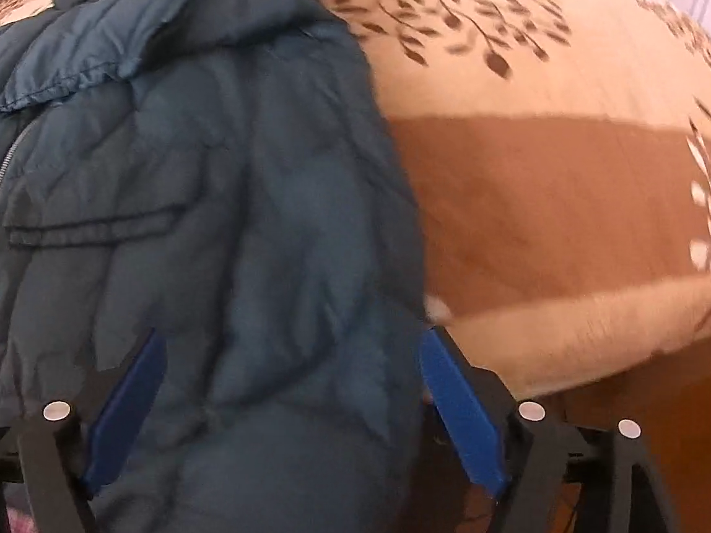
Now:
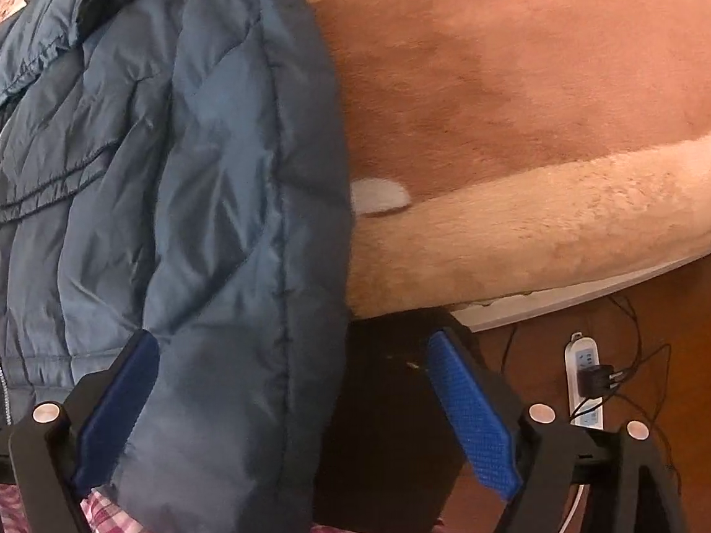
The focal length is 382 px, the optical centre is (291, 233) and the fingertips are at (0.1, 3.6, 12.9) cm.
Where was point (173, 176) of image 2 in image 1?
[259, 262]
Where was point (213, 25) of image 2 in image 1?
[298, 118]
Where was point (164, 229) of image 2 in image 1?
[252, 314]
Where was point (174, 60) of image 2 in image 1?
[252, 139]
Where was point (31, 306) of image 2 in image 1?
[51, 346]
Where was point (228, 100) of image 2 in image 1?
[321, 203]
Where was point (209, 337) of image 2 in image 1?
[302, 417]
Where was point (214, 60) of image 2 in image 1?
[303, 157]
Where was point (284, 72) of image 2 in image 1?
[382, 194]
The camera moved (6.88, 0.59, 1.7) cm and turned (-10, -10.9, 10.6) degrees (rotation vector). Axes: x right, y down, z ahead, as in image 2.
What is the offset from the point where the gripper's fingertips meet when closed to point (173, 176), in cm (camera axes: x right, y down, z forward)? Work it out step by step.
In image 1: (259, 262)
Lens distortion: small
Without the rotation = (259, 262) rotated by (10, 10.9, -10.6) degrees = (331, 194)
Disparity in x = 331 - 173 = 158 px
Pixels from centre = 331 - 291 = 40 px
Depth = (focal length * move right - pixels from centre * move ahead) / disparity = (382 * 6.88 - 40 * 1.7) / 158 = (2628.16 - 68) / 158 = 2560.16 / 158 = 16.2 cm
Right of the camera: about -5.2 cm
Down from the camera: about -2.6 cm
Offset = (right, down, depth) - fingertips = (-5.2, -2.6, 16.2) - (0.1, 3.6, 12.9) = (-5.3, -6.2, 3.3) cm
Would the fingertips close on that exact spot? no
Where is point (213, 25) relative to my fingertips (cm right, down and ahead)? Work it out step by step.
In image 1: (298, 118)
Lens distortion: too large to triangulate
Depth: about 18.2 cm
Right of the camera: about -4.2 cm
Down from the camera: about -11.3 cm
Offset = (right, down, depth) - fingertips = (-4.2, -11.3, 18.2) - (0.1, 3.6, 12.9) = (-4.3, -14.9, 5.3) cm
Would the fingertips close on that exact spot? no
